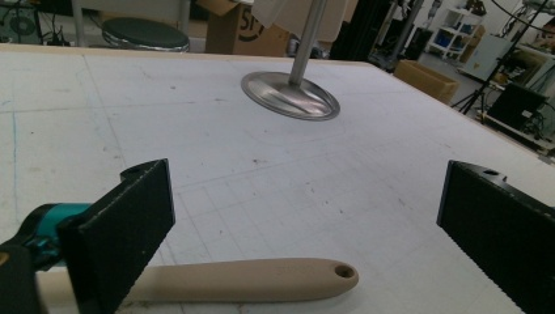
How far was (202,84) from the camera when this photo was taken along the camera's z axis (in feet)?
1.212

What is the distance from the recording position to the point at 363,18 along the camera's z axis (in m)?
2.190

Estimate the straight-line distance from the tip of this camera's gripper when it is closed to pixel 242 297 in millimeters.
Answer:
84

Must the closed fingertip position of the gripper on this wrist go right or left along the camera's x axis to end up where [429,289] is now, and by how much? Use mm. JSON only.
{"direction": "right", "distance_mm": 99}

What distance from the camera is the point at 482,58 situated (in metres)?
3.434

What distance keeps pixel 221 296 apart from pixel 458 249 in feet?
0.679

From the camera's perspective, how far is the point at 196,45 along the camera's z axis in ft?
7.355

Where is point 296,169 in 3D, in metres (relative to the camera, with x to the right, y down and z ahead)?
(0.018, 0.012, 0.274)

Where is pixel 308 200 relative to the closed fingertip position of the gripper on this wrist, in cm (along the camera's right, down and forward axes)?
(1.6, 3.0, 12.9)

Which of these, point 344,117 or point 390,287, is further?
point 344,117

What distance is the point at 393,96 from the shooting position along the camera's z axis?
1.794 feet

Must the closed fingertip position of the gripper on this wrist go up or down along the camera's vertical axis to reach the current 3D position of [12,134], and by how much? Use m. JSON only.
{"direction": "up", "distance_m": 0.025}

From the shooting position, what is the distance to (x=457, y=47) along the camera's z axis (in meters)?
3.702

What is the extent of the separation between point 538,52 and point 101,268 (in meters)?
4.406

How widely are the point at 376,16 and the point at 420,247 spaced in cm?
238.6

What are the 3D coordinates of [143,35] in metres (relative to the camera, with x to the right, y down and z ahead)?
(-0.500, -0.450, 1.050)

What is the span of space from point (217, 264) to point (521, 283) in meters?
0.132

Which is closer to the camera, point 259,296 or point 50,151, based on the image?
point 259,296

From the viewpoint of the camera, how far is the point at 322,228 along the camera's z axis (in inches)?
8.72

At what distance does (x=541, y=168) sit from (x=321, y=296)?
1.620 ft

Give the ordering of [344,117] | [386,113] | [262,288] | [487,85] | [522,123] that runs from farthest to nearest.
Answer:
1. [522,123]
2. [487,85]
3. [386,113]
4. [344,117]
5. [262,288]

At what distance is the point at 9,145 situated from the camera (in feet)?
0.674

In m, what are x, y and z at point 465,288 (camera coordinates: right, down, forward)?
(0.140, 0.098, 0.210)

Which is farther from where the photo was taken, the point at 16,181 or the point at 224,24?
the point at 224,24

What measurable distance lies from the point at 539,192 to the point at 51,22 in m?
2.030

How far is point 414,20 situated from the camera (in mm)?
3137

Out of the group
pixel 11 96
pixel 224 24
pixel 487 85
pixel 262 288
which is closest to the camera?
pixel 262 288
